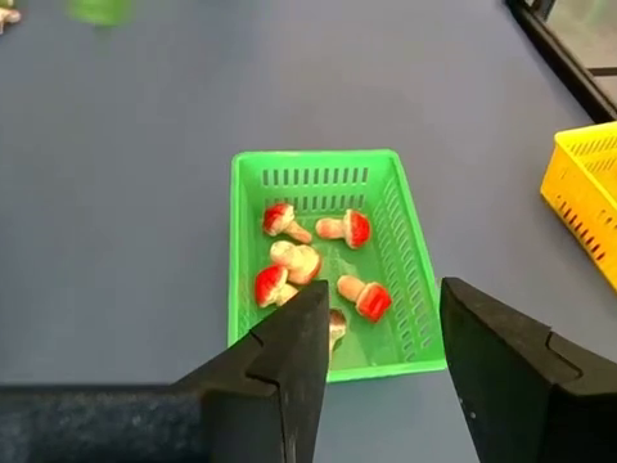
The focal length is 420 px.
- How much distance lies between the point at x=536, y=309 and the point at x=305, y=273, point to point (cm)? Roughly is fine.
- About 17cm, straight-line.
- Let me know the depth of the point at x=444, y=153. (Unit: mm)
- Estimated at 371mm.
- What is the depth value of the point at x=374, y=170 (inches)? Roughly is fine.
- Close to 12in.
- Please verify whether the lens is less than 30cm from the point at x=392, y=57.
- no
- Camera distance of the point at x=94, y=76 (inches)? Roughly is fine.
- The depth is 16in.
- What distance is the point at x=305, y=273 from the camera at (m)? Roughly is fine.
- Estimated at 0.28m.
